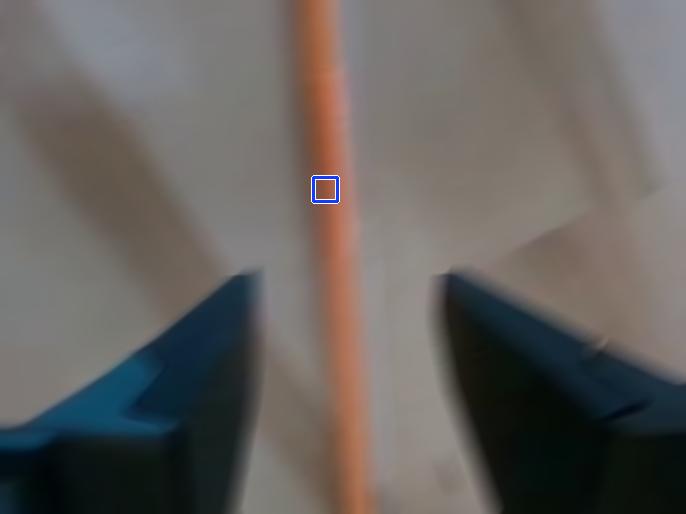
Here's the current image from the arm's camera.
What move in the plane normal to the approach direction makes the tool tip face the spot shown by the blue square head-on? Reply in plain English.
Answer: Getting the TCP in line with the spot shown by the blue square takes 0.006 m left and 0.011 m up.
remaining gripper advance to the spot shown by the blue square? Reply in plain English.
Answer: Measured along the approach axis, the fingertips are short of the spot shown by the blue square by 0.031 m.
